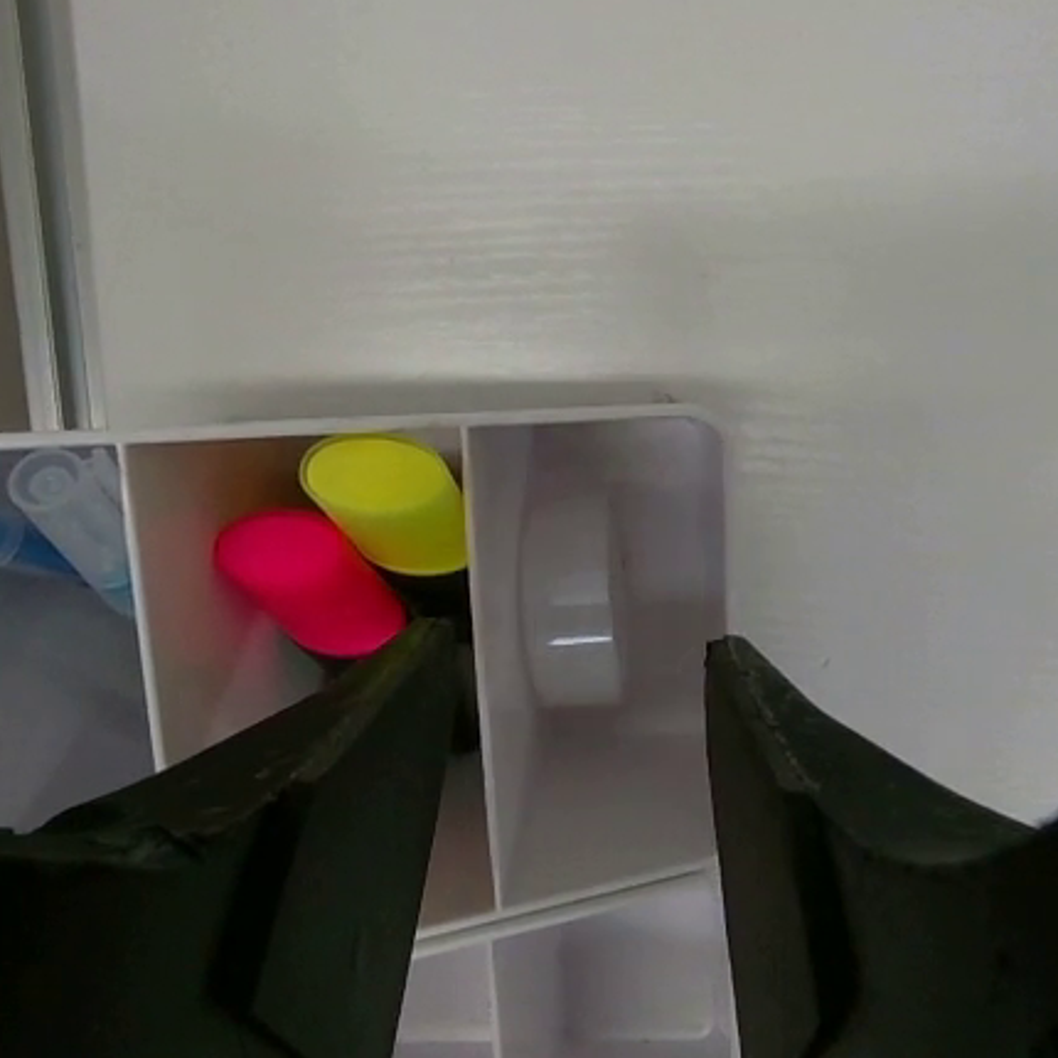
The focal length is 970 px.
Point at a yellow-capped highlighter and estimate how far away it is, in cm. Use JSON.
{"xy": [392, 493], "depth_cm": 16.7}
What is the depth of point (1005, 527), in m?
0.257
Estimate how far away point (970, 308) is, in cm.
24.9
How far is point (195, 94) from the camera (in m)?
0.252
